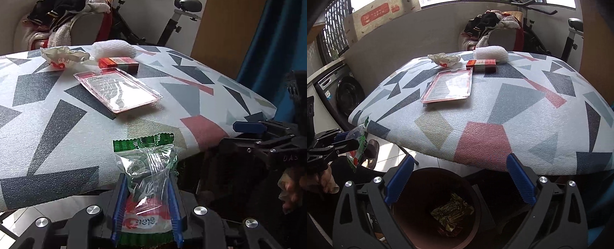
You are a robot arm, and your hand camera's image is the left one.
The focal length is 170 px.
depth reading for the surface at 154,146:
14.3 cm.
less depth (the bag near 147,191 vs the surface at 105,151):
The bag near 147,191.
depth order the surface at 123,47 vs the surface at 248,29 - farther:
The surface at 248,29.
the surface at 155,18 camera range:
133.5 cm.
which nearer the surface at 109,55 or the surface at 31,137:
The surface at 31,137.
